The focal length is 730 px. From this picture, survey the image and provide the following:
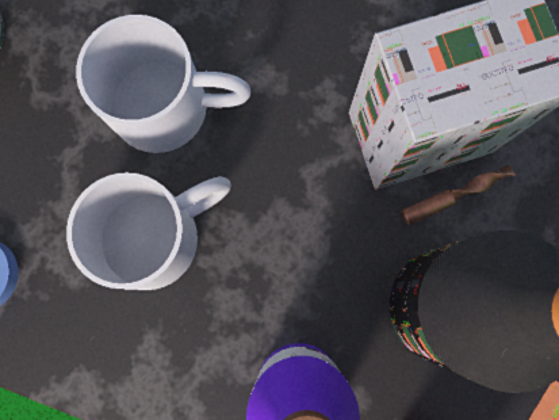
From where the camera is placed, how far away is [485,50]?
1.253ft

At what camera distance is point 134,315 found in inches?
21.30

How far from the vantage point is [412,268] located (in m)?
0.453

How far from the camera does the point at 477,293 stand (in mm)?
325

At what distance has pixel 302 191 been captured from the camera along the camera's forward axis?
550 millimetres
